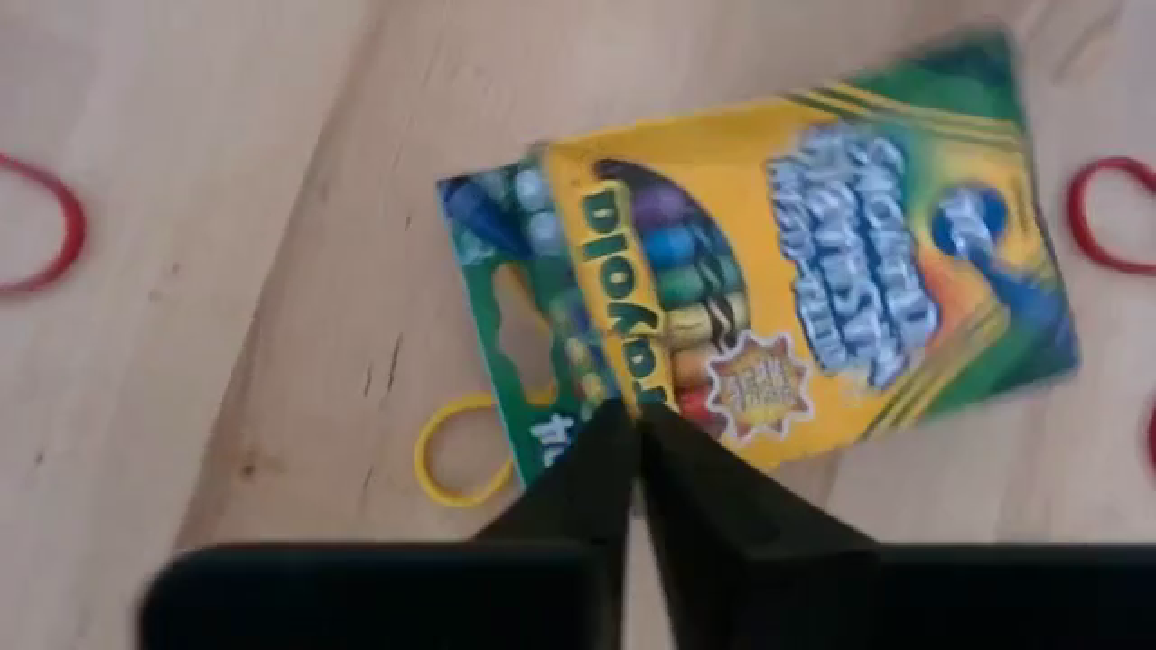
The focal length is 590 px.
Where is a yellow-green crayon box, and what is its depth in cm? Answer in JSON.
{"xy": [817, 273], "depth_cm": 11.4}
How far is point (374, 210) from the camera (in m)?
0.13
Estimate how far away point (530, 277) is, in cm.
12.1
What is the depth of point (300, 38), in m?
0.13
